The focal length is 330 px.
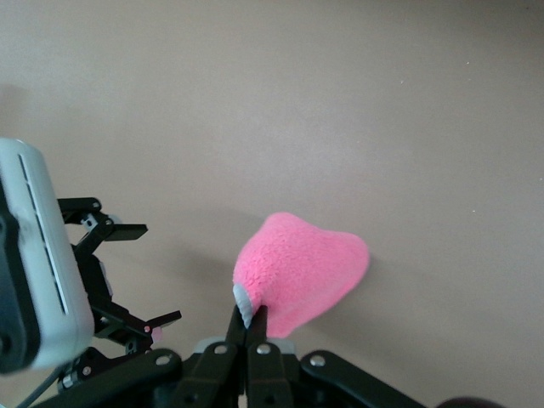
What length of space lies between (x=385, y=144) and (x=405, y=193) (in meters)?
0.077

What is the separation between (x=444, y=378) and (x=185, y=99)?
0.566m

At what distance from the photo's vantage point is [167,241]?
0.530 m

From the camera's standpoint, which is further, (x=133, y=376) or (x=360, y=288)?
(x=360, y=288)

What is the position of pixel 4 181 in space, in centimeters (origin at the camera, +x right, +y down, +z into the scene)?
(-17.7, -1.6, 21.4)

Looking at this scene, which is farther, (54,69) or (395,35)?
(54,69)

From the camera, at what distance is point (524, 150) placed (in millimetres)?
442

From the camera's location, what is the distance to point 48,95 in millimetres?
583

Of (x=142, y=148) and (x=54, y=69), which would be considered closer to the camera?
(x=142, y=148)

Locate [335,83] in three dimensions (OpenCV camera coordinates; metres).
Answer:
(0.092, -0.183, 0.492)

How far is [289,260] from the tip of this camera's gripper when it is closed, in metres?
0.040

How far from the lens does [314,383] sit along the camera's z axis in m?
0.104

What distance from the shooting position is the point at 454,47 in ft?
1.522

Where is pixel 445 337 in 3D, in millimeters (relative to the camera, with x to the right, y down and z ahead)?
(237, 182, 450)

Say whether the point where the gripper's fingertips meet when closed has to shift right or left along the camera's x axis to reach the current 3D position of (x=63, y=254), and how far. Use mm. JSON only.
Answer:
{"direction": "left", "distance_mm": 132}

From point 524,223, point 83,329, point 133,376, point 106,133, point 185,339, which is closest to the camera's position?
point 133,376

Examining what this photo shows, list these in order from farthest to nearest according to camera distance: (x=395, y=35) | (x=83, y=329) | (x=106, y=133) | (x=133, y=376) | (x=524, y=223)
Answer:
1. (x=106, y=133)
2. (x=395, y=35)
3. (x=524, y=223)
4. (x=83, y=329)
5. (x=133, y=376)

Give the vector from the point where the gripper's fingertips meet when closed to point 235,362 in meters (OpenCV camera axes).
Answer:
(-0.003, -0.004, -0.047)

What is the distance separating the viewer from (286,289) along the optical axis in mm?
171

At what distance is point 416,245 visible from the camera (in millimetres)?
462

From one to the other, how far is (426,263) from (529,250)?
132 millimetres

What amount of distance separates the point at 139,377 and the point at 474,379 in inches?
19.59

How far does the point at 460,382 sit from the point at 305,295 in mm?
402

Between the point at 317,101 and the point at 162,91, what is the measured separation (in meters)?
0.256

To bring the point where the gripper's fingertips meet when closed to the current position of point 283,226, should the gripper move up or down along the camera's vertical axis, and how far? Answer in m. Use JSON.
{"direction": "up", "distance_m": 0.046}

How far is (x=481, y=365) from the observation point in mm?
440

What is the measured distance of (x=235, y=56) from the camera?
0.523 meters
